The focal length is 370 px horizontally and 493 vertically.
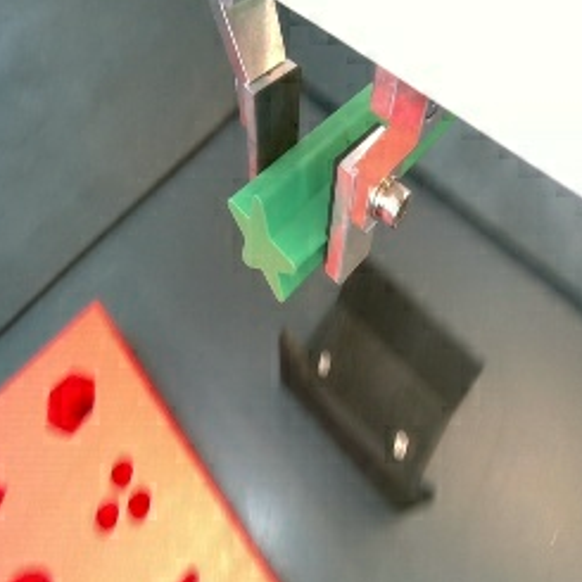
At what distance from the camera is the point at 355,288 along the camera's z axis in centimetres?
32.7

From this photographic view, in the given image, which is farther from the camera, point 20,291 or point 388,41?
point 20,291

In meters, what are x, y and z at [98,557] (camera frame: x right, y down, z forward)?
(-0.118, 0.122, 0.222)

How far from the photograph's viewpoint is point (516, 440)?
300 mm

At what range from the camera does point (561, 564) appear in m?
0.268

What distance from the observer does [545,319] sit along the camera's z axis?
340 mm

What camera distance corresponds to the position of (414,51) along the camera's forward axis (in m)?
0.074

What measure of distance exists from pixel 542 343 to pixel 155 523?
1.093ft

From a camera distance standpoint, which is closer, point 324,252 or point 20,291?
point 324,252

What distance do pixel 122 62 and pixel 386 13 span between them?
0.359 meters

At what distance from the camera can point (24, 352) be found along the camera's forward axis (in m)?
0.323

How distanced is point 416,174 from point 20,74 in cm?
38.3

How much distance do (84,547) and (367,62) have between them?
0.415 m

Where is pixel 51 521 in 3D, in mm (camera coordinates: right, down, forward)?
(-152, 109, 229)

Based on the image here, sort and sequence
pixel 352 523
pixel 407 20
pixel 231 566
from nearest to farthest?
1. pixel 407 20
2. pixel 231 566
3. pixel 352 523

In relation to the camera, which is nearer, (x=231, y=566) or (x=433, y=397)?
(x=231, y=566)

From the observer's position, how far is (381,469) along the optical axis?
0.803ft

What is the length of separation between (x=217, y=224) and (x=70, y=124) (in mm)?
151

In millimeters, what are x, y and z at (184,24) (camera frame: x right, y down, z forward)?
(-112, -210, 387)

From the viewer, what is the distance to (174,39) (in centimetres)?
38.3

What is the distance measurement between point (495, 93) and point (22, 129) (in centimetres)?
38.0

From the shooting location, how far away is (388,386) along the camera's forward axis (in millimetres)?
309

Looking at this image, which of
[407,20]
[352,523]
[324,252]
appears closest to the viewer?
[407,20]
